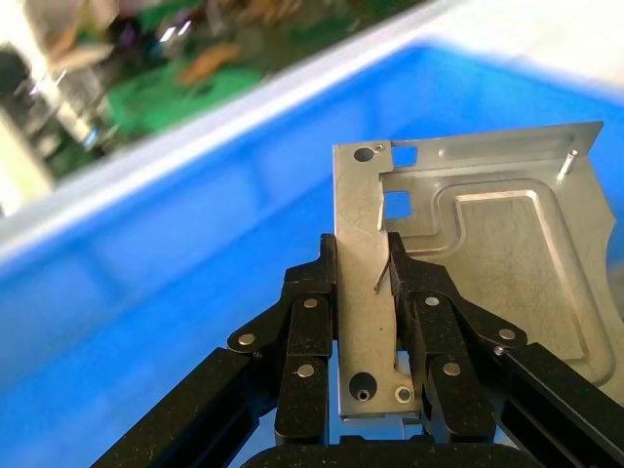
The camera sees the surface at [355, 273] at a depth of 0.16 m.
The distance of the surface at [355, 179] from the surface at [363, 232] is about 0.03 m.
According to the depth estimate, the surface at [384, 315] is 0.15 m from the camera.
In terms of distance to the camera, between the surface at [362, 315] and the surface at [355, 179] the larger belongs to the surface at [355, 179].
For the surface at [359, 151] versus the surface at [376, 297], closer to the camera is the surface at [376, 297].
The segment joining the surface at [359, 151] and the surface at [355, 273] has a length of 0.06 m.
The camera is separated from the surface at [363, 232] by 0.17 m.
